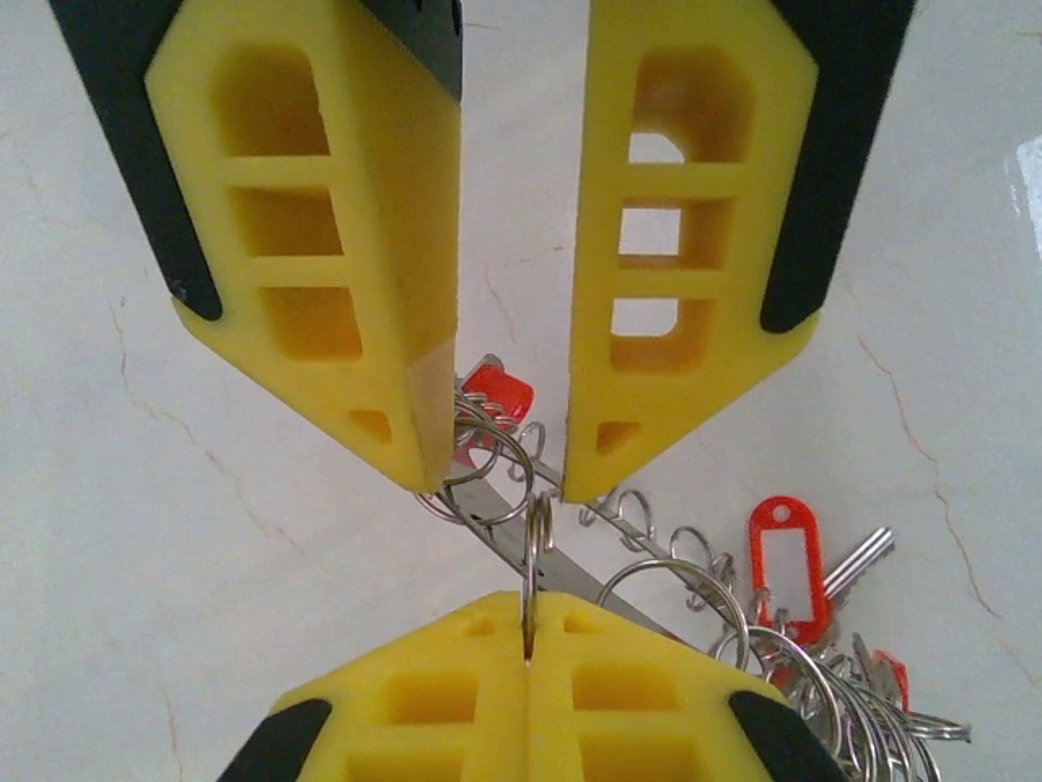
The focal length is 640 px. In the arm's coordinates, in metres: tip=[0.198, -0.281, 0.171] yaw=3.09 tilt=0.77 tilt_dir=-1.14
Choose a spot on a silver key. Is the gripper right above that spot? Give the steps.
Silver key: pixel (876, 544)
Where the gripper would land: (704, 570)
Offset right in the image ≈ 0.055 m
Offset up in the image ≈ 0.007 m
Image right, in the arm's axes = (cos(yaw), sin(yaw)) = (cos(3.09), sin(3.09)) = (-0.999, 0.052)
Image up, in the arm's axes = (-sin(yaw), cos(yaw)) = (-0.052, -0.999)
Move = offset right · image right + offset up · image up = 0.055 · (-0.999, 0.052) + 0.007 · (-0.052, -0.999) = (-0.055, -0.004) m
Goal = tip + move = (0.198, -0.281) + (-0.055, -0.004) = (0.143, -0.285) m
Length of the move = √((-0.055)² + (-0.004)²) = 0.055 m
Lined up (within 0.02 m)? 0.055 ≥ 0.02, so no
